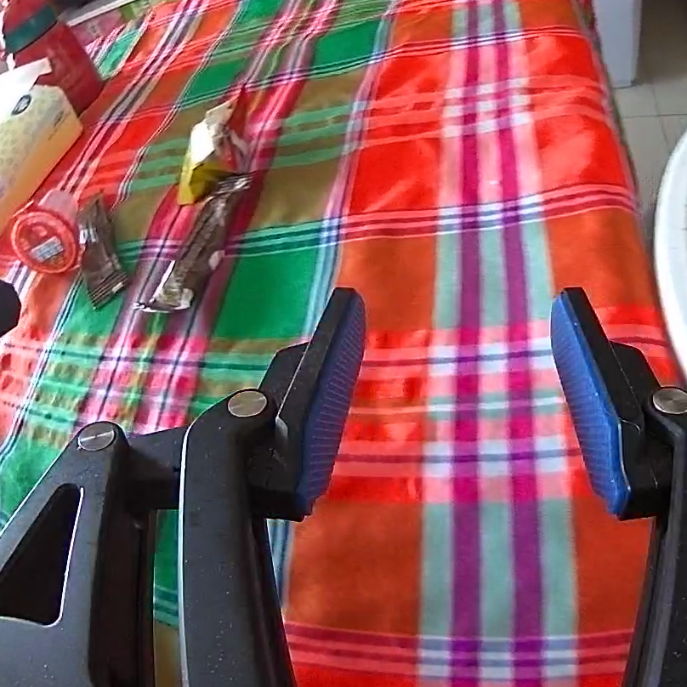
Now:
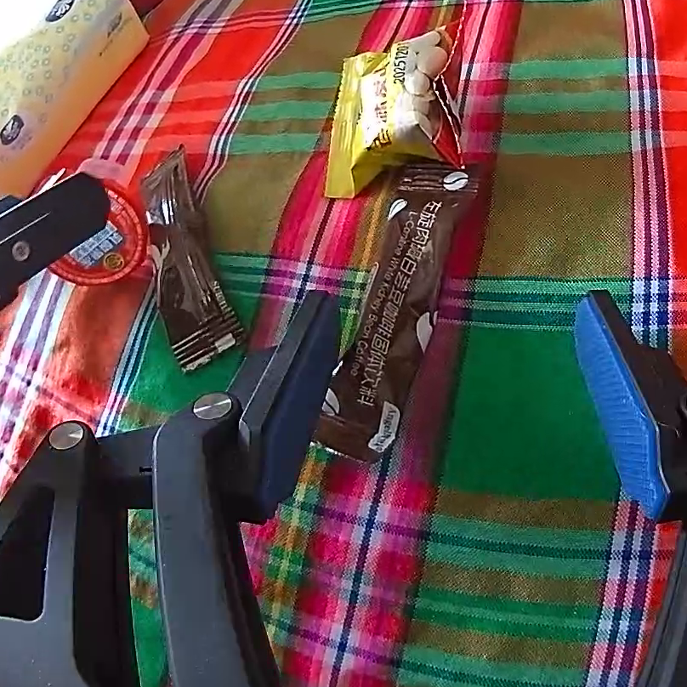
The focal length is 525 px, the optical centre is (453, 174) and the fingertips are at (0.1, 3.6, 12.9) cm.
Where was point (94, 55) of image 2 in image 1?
[46, 138]
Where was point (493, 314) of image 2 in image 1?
[252, 249]
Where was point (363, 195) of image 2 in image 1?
[197, 200]
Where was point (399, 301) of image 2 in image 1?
[201, 245]
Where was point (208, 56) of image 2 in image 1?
[121, 137]
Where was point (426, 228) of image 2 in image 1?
[220, 210]
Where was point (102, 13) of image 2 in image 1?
[50, 109]
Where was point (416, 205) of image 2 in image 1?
[217, 197]
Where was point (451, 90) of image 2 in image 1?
[239, 133]
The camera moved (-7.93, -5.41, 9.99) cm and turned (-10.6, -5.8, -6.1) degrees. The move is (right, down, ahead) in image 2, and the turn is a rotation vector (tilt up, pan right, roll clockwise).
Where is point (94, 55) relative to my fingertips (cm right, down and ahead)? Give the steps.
Same point in image 1: (46, 138)
Lens distortion: significant, but it mostly cancels in the depth
With the camera's turn undone = (46, 138) rotated by (10.6, 5.8, 6.1) degrees = (123, 5)
Shift in y = 5 − 55 = -50 px
Pixels from centre = 5 − 174 = -169 px
Depth = (focal length × move down − pixels from centre × move ahead) ÷ shift = (525 × (-5.41) − (-169) × 9.99) ÷ (-50) = (-2840.25 − (-1688.31)) ÷ (-50) = -1151.94 ÷ (-50) = 23.0 cm
Right of the camera ≈ -19.4 cm
Down from the camera ≈ -6.4 cm
Offset = (right, down, depth) − fingertips = (-19.4, -6.4, 23.0) − (0.1, 3.6, 12.9) = (-19.5, -10.0, 10.1) cm
Would the fingertips close on that exact spot? no
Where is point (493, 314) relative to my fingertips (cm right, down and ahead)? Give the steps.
Same point in image 1: (252, 249)
Lens distortion: too large to triangulate
Estimated depth ≈ 13.4 cm
Right of the camera = (x − centre x) × depth ÷ focal length = (493 − 453) × 13.4 ÷ 525 = 1.0 cm
Down from the camera = (y − centre y) × depth ÷ focal length = (314 − 174) × 13.4 ÷ 525 = 3.6 cm
Offset = (right, down, depth) − fingertips = (1.0, 3.6, 13.4) − (0.1, 3.6, 12.9) = (0.9, 0.0, 0.5) cm
Would the fingertips close on that exact spot? yes
